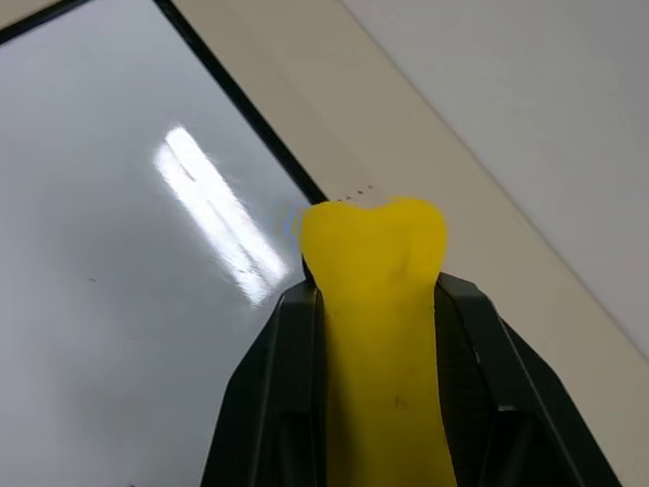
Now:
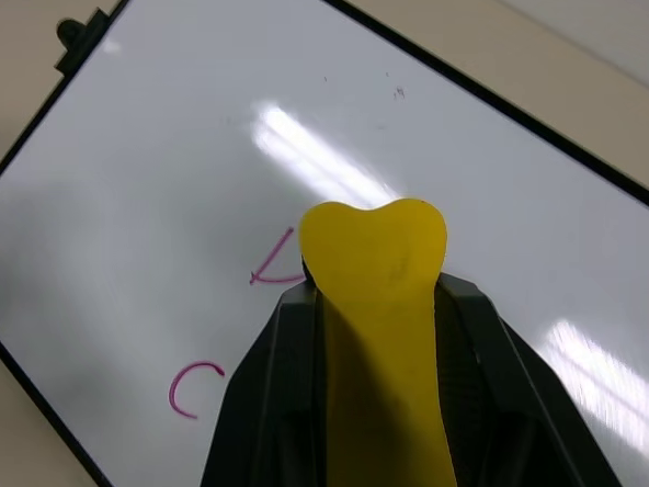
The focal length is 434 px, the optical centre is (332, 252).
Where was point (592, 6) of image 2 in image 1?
[572, 239]
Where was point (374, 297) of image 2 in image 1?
moved
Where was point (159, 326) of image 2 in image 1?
out of view
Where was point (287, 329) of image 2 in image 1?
on the gripper
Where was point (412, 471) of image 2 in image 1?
moved
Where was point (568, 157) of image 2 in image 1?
hidden
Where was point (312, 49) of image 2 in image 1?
[239, 183]
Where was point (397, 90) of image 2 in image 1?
hidden
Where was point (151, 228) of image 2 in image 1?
out of view
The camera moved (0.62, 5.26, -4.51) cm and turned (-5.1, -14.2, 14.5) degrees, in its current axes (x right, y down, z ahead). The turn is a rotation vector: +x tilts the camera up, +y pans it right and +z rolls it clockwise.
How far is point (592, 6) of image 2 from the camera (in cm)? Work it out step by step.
Match in image 1: (572, 239)
Lens distortion: small
Corrected for the turn = (572, 239) rotated by (5.1, 14.2, -14.5) degrees = (723, 106)
Parallax in x = 723 - 592 = 131 px
Pixels from centre = 723 - 332 = 391 px
Depth = (focal length * move right - pixels from centre * move ahead) / parallax = (434 * 0.62 - 391 * (-4.51)) / 131 = (269.08 - (-1763.41)) / 131 = 2032.49 / 131 = 15.5 cm
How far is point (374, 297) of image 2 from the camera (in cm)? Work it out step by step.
Match in image 1: it moved, so can't triangulate
Estimated depth ≈ 9.1 cm
